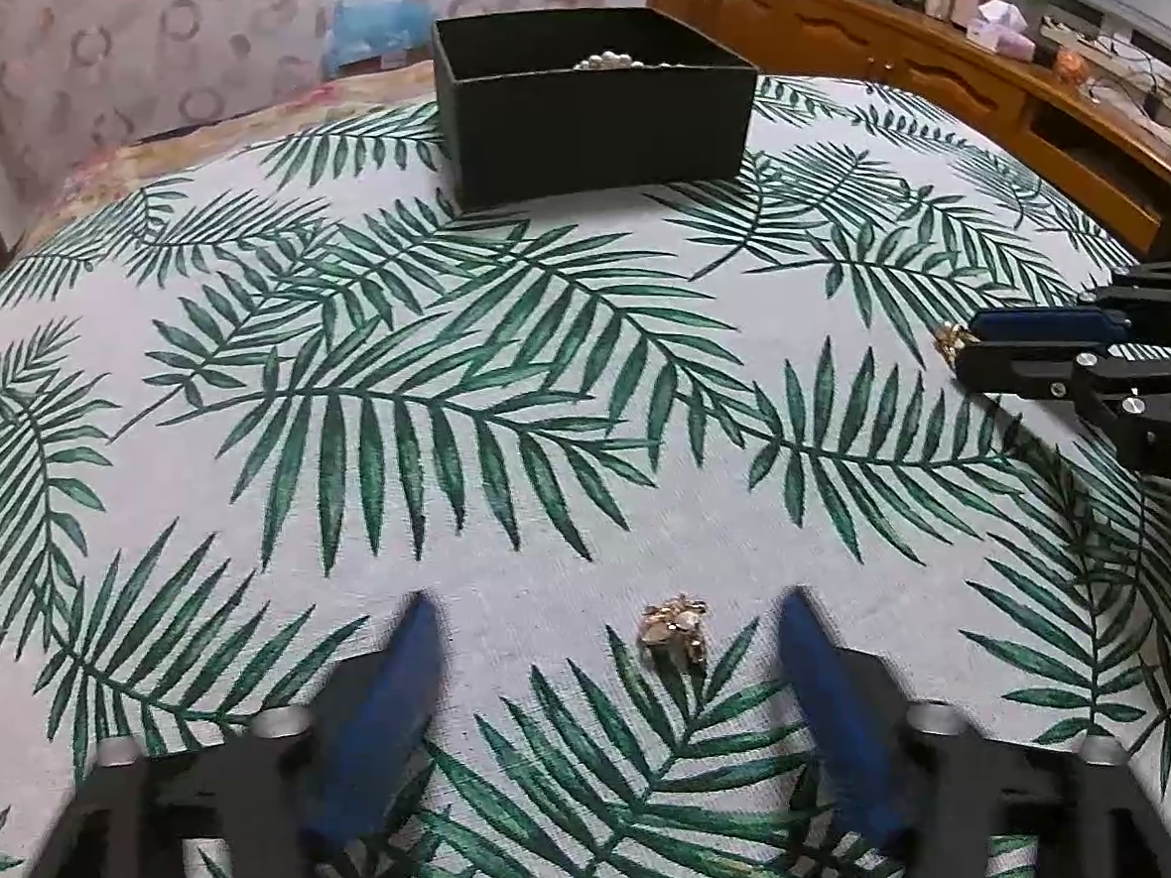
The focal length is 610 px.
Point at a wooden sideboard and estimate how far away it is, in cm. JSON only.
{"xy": [779, 22], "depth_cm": 138.8}
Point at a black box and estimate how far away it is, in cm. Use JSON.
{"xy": [531, 124], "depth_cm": 21.1}
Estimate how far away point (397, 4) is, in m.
1.503
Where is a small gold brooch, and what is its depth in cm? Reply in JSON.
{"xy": [674, 626], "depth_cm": 12.5}
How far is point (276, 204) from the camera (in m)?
0.241
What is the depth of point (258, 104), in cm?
153.7
